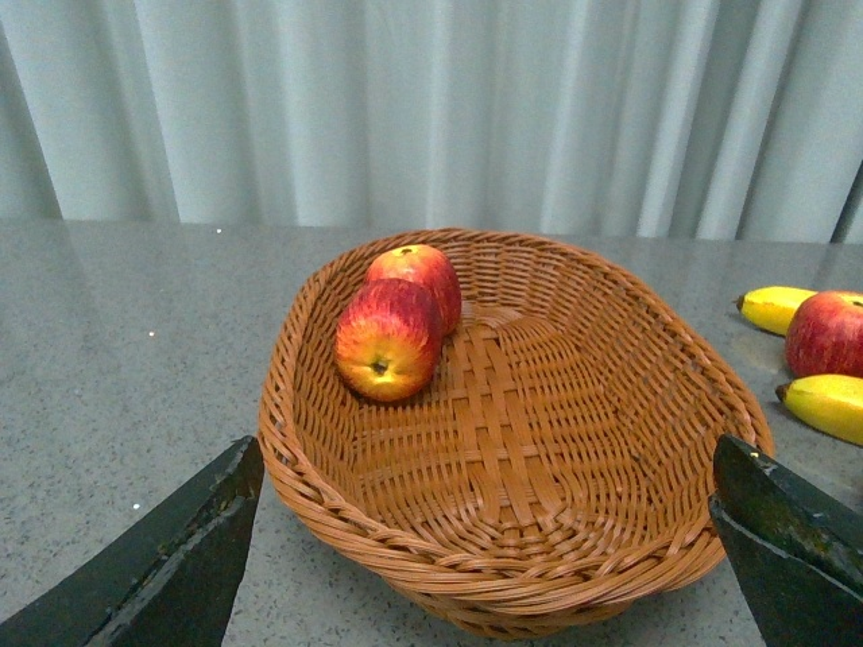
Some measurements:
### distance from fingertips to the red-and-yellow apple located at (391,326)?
20.6 centimetres

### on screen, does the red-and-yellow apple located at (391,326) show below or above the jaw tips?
above

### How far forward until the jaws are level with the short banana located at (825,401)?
18.7 centimetres

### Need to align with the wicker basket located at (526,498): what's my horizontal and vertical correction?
3.9 centimetres right / 13.8 centimetres down

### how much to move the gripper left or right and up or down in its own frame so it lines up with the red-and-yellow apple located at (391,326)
3.1 centimetres left / 8.1 centimetres down

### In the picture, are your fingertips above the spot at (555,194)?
no

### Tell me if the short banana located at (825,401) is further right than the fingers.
yes

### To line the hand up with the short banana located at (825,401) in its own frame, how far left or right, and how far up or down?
23.6 centimetres right / 13.3 centimetres down

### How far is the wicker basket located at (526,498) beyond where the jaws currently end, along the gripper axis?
11.5 centimetres

